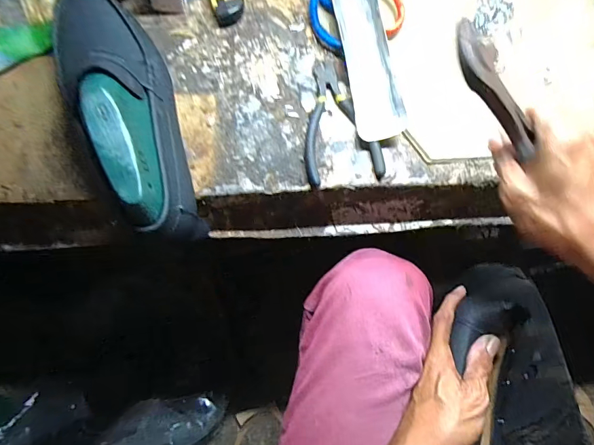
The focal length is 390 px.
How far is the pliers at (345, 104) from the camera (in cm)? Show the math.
Opposite edges: (317, 61), (379, 181)
True size across the line of sight ≈ 14.2 cm
Apparent size = √((379 - 317)² + (181 - 61)²) = 135 px
Distance from the camera = focal length · true size / apparent size = 390 · 14.2 / 135 = 41.0 cm
